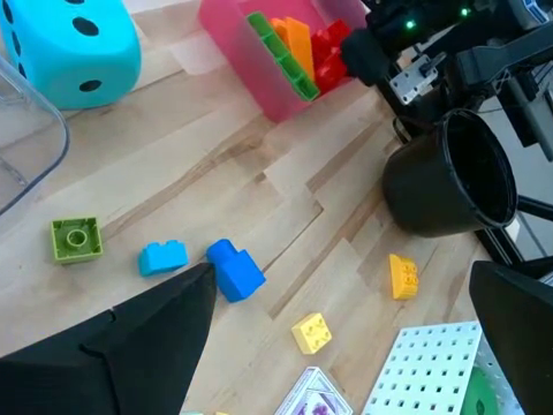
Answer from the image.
width across the yellow block @ [311, 332]: 3.6 cm
the yellow block @ [311, 332] camera distance: 39.5 cm
farther one between the pink tray and the orange block @ [298, 29]: the orange block
